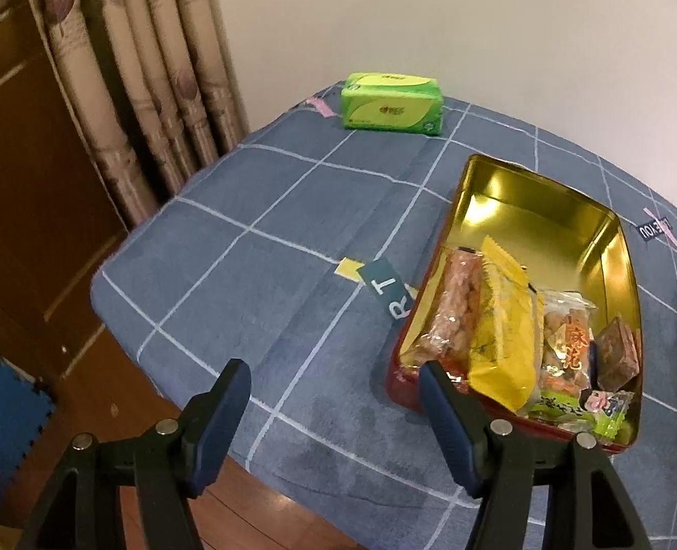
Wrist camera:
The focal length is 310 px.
Depth comparison of the point at (281,234) and the point at (255,307): the farther is the point at (281,234).
The image puts the point at (365,170) at a depth of 33.5cm.
The camera is separated from the point at (388,121) by 37.7cm.
Measured in 3D, the distance from the point at (255,307) to the point at (281,234) is 7.9cm.
Out of the point at (284,345) and the point at (466,280), closest to the camera is the point at (466,280).
The z-distance from the camera to the point at (275,290) is 24.2cm.
